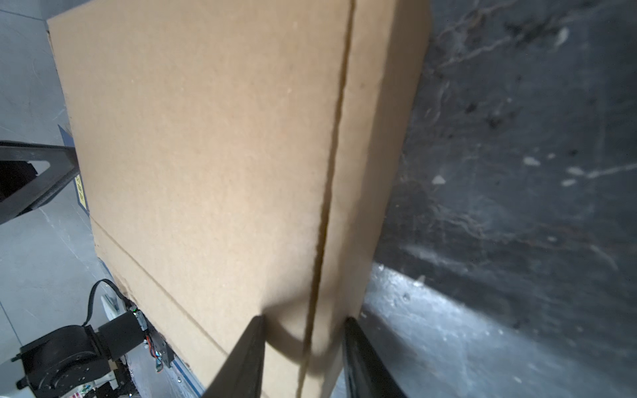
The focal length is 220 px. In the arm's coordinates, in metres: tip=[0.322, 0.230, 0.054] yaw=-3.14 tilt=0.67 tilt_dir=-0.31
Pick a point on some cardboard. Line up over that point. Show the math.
Cardboard: at (240, 108)
Where the gripper would land: (301, 327)
Error right in the image ≈ -0.014 m
Error up in the image ≈ 0.081 m
Image right, in the arm's axes = (cos(yaw), sin(yaw)) = (cos(-3.14), sin(-3.14)) = (-1.000, -0.002)
Image up, in the arm's axes = (-sin(yaw), cos(yaw)) = (0.002, -1.000)
Move = error right · image right + error up · image up = -0.014 · (-1.000, -0.002) + 0.081 · (0.002, -1.000) = (0.014, -0.081) m
Goal = tip + move = (0.322, 0.230) + (0.014, -0.081) = (0.336, 0.149) m
Length of the move = √(0.014² + (-0.081)²) = 0.082 m
Lined up before the move (within 0.02 m)? 0.082 ≥ 0.02, so no
